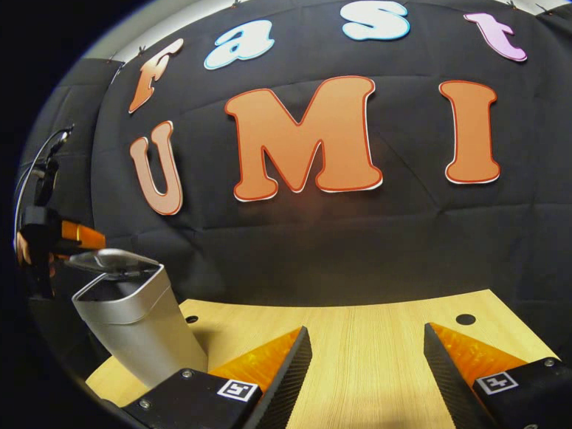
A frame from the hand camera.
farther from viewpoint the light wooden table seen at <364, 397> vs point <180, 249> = point <180, 249>
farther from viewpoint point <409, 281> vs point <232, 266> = point <232, 266>
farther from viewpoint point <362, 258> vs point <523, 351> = point <362, 258>
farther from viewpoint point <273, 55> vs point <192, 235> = point <192, 235>
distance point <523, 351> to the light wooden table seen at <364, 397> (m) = 0.352
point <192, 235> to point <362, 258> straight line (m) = 0.510
